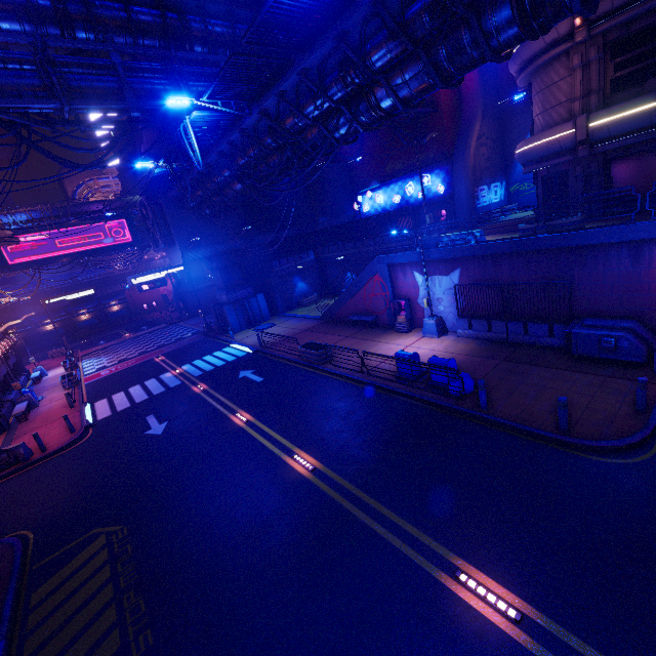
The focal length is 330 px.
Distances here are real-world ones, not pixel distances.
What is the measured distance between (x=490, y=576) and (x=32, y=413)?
28.3 metres

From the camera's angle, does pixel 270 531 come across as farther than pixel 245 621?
Yes

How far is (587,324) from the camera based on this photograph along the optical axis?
40.2 feet

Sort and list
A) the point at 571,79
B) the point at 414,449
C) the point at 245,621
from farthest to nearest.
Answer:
the point at 571,79
the point at 414,449
the point at 245,621

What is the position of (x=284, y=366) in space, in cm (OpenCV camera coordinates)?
(-265, 234, 1995)

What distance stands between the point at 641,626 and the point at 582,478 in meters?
3.20

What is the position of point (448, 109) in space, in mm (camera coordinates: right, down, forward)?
(10195, -18525, 27766)

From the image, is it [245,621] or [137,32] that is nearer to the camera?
[245,621]

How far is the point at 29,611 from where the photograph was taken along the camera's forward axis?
8188 millimetres

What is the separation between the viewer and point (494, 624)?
5734mm

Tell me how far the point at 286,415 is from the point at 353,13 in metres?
13.7

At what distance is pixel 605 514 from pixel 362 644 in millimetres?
5739

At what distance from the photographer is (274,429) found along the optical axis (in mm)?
13438

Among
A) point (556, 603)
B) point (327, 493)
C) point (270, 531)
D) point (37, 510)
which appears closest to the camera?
point (556, 603)

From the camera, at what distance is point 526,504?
771 cm

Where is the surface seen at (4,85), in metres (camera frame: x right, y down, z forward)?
(-12.04, -9.02, 12.21)

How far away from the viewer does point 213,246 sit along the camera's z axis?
2831cm

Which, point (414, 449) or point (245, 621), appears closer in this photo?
point (245, 621)

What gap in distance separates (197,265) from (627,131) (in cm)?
4541

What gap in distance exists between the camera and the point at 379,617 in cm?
625

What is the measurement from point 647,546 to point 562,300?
386 inches

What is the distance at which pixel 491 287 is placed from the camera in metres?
15.3

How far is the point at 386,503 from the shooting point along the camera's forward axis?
28.5 ft
